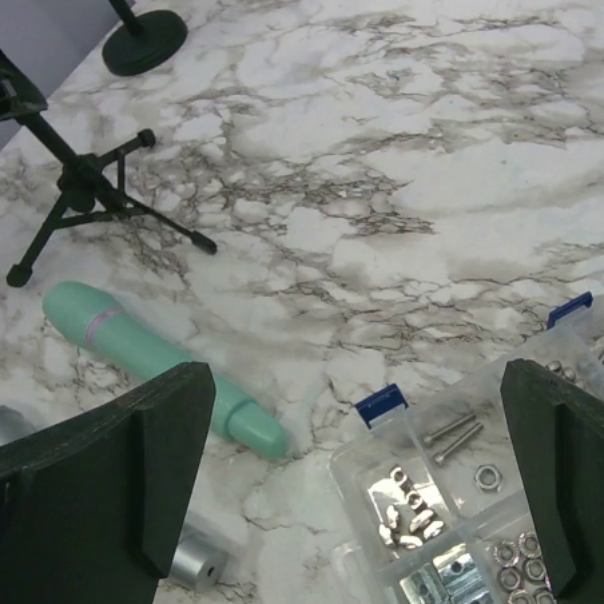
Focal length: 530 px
(1) Between the green microphone and the image centre, which has the larger pixel x-coordinate, the object or the centre?
Solution: the centre
(2) Suppose two copies of the green microphone slid sideways at the same speed in opposite directions. Which way, left or right, is the one that exits the photo first going?
Solution: left
(3) The black tripod stand at (82, 183) would end up on which side, left or right, if the picture were turned through 180°?
Solution: right
